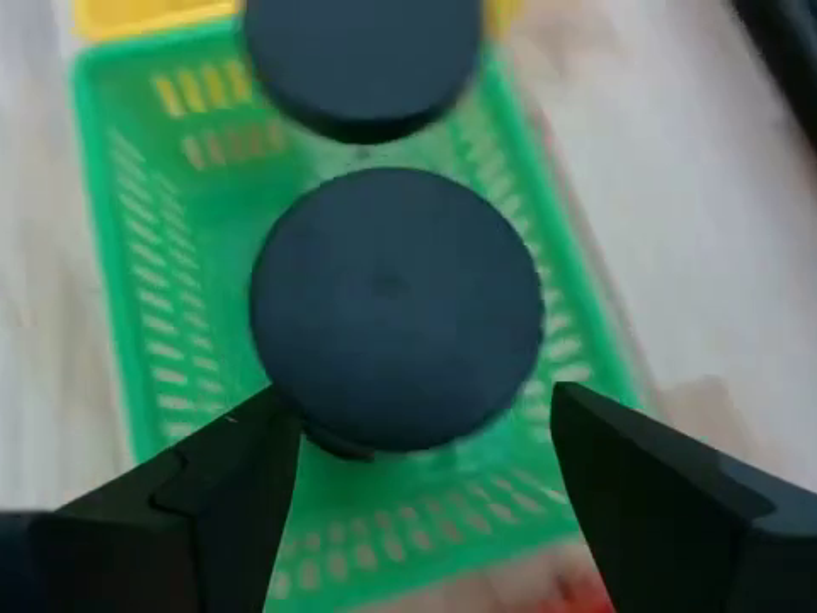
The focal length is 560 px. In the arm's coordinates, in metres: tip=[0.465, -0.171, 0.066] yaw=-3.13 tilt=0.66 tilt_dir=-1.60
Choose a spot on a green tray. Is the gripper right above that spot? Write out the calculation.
Green tray: at (201, 164)
Going straight down, the gripper lands at: (427, 403)
Gap right in the image ≈ -0.068 m
Gap up in the image ≈ 0.089 m
Image right, in the arm's axes = (cos(yaw), sin(yaw)) = (cos(-3.13), sin(-3.13)) = (-1.000, -0.012)
Image up, in the arm's axes = (-sin(yaw), cos(yaw)) = (0.012, -1.000)
Move = gap right × image right + gap up × image up = -0.068 × (-1.000, -0.012) + 0.089 × (0.012, -1.000) = (0.069, -0.088) m
Target = tip + move = (0.465, -0.171) + (0.069, -0.088) = (0.534, -0.259) m
Length of the move = √(0.069² + (-0.088)²) = 0.112 m
Lined up (within 0.02 m)? 0.112 ≥ 0.02, so no
